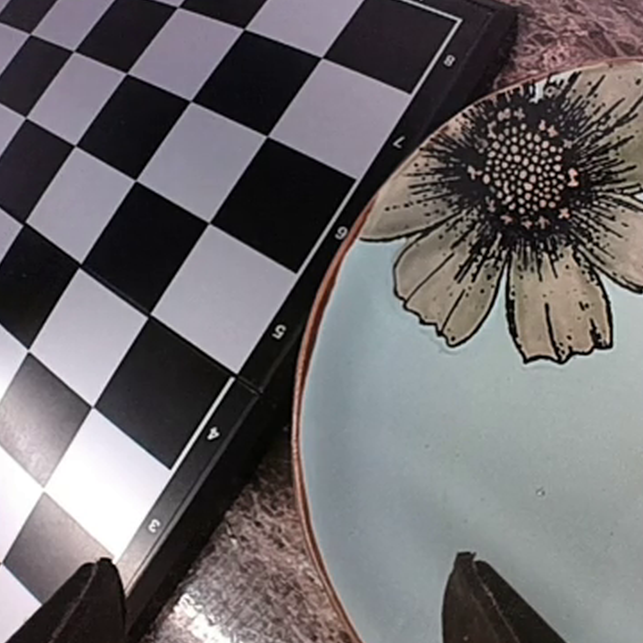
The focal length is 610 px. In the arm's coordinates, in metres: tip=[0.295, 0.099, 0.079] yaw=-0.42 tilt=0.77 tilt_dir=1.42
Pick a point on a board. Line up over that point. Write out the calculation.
Board: pixel (74, 220)
Spot straight below the gripper: (337, 553)
Offset right in the picture ≈ -0.085 m
Offset up in the picture ≈ 0.098 m
Picture right, in the arm's axes = (cos(yaw), sin(yaw)) = (cos(-0.42), sin(-0.42)) = (0.913, -0.408)
Picture up, in the arm's axes = (-sin(yaw), cos(yaw)) = (0.408, 0.913)
Move = offset right × picture right + offset up × picture up = -0.085 × (0.913, -0.408) + 0.098 × (0.408, 0.913) = (-0.038, 0.124) m
Target = tip + move = (0.295, 0.099) + (-0.038, 0.124) = (0.257, 0.223) m
Distance to move = √((-0.038)² + 0.124²) = 0.130 m
Already lined up (within 0.02 m)? 0.130 ≥ 0.02, so no
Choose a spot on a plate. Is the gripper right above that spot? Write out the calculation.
Plate: pixel (586, 359)
Spot straight below the gripper: (337, 553)
Offset right in the picture ≈ 0.066 m
Offset up in the picture ≈ 0.046 m
Picture right, in the arm's axes = (cos(yaw), sin(yaw)) = (cos(-0.42), sin(-0.42)) = (0.913, -0.408)
Picture up, in the arm's axes = (-sin(yaw), cos(yaw)) = (0.408, 0.913)
Move = offset right × picture right + offset up × picture up = 0.066 × (0.913, -0.408) + 0.046 × (0.408, 0.913) = (0.079, 0.015) m
Target = tip + move = (0.295, 0.099) + (0.079, 0.015) = (0.374, 0.114) m
Distance to move = √(0.079² + 0.015²) = 0.080 m
Lined up (within 0.02 m)? 0.080 ≥ 0.02, so no
